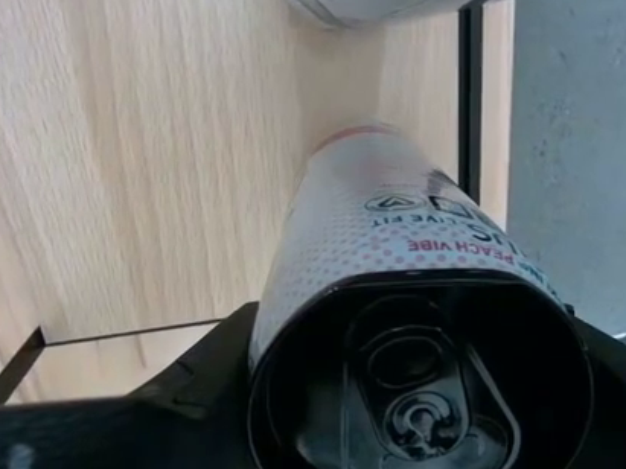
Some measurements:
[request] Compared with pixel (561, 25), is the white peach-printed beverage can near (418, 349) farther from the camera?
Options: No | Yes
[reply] No
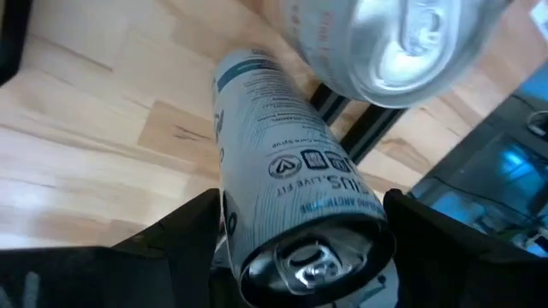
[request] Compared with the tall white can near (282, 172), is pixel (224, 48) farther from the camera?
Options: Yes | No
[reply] Yes
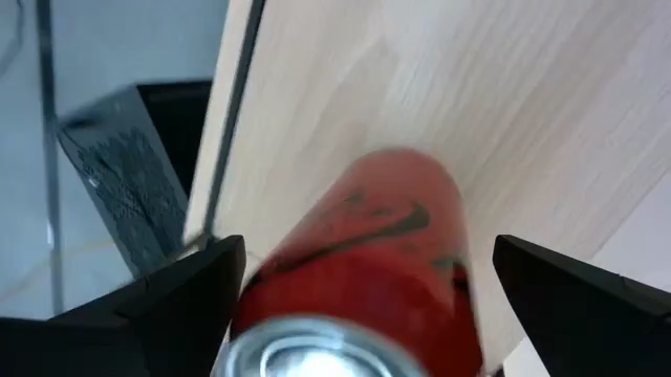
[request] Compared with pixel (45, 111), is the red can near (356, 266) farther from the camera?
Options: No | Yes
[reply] No
